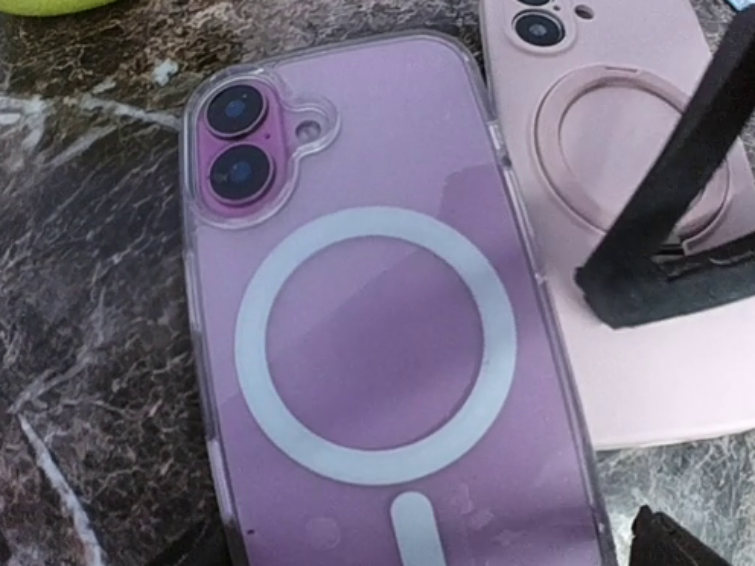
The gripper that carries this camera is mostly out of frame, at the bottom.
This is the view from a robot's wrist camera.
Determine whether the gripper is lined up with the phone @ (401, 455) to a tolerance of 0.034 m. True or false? True.
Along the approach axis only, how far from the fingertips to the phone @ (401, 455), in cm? 1.0
